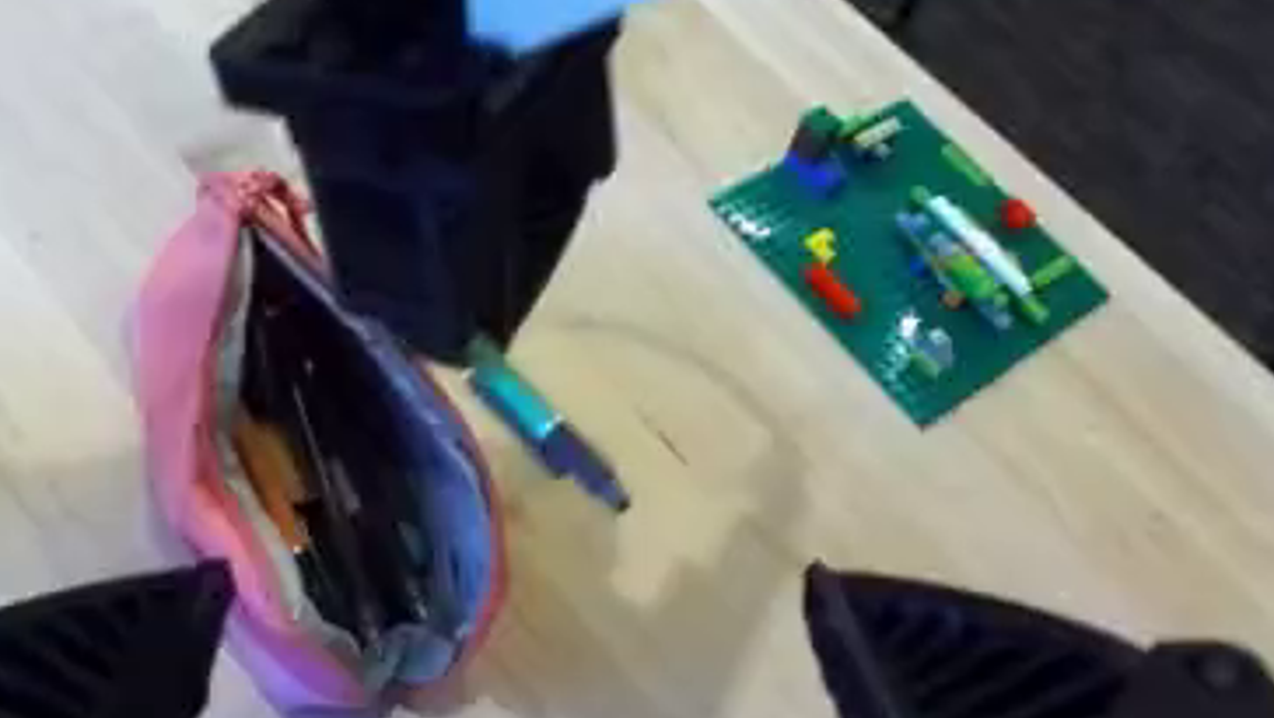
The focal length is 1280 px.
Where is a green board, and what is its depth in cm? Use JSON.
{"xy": [775, 211], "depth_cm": 66.4}
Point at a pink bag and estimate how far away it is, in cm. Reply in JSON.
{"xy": [274, 383], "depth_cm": 51.2}
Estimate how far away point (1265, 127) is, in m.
2.22
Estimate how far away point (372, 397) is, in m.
0.52
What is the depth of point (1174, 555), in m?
0.61
